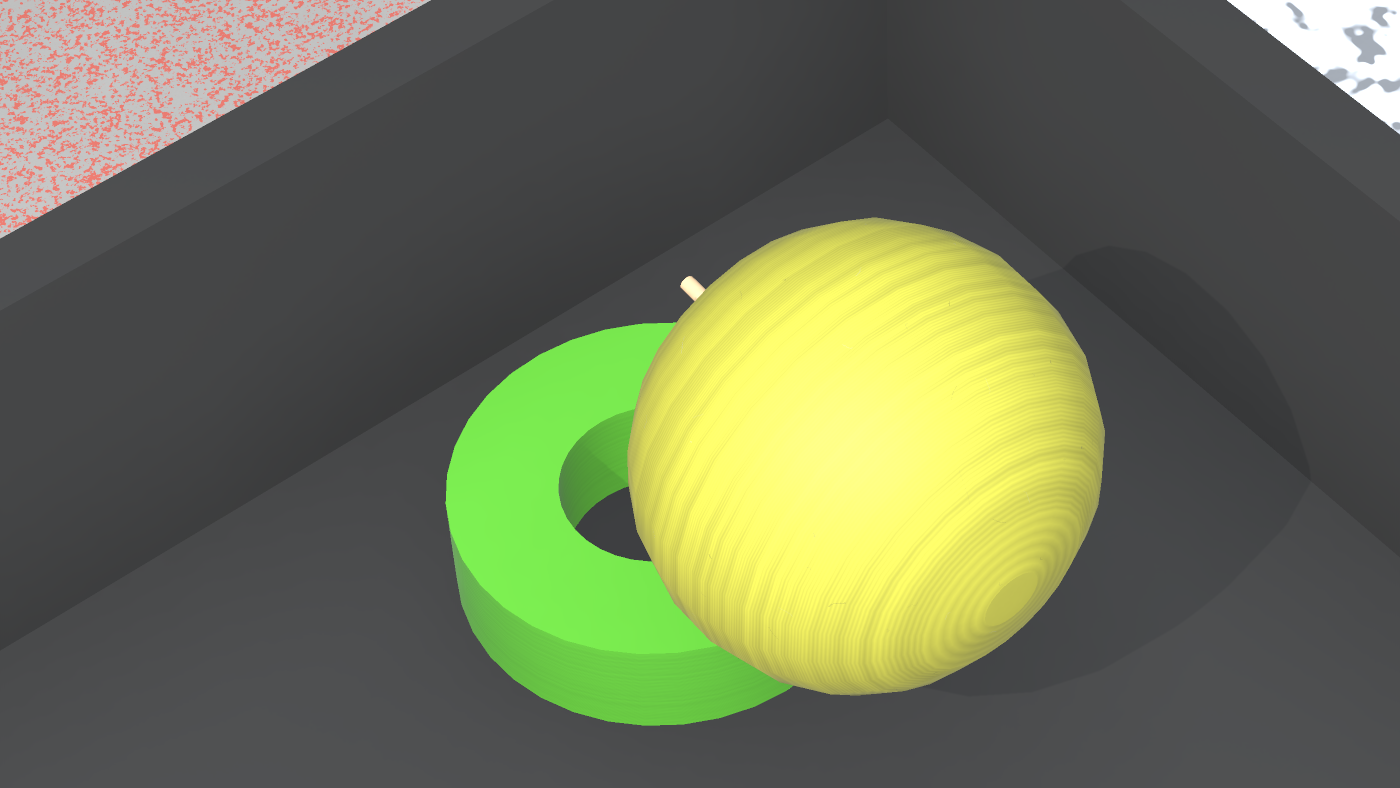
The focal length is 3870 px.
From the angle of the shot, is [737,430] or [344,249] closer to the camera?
[737,430]

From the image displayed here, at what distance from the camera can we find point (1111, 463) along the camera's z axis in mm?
642

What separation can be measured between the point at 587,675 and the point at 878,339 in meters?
0.090

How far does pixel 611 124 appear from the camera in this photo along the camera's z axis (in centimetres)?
64.5

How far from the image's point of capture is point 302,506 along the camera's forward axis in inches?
25.34

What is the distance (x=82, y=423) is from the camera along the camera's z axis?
1.986 ft

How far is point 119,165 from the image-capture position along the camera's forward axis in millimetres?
1588

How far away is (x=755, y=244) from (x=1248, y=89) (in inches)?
4.42

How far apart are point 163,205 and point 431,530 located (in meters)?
0.080

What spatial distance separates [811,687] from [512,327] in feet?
0.387

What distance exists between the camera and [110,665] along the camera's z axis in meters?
0.624

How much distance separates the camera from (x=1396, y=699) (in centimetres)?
60.9

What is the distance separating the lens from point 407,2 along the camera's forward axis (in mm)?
1644

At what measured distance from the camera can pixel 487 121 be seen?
0.624 metres

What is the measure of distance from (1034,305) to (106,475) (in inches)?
6.12

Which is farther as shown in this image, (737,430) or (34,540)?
(34,540)

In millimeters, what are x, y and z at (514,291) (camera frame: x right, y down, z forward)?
(-31, -17, 656)

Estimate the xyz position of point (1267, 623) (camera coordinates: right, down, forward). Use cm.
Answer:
(9.1, 3.7, 61.9)

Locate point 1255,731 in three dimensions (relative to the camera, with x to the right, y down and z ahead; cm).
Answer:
(8.7, 5.3, 60.6)

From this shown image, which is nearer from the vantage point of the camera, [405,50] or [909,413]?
[909,413]

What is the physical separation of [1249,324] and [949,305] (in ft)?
0.312
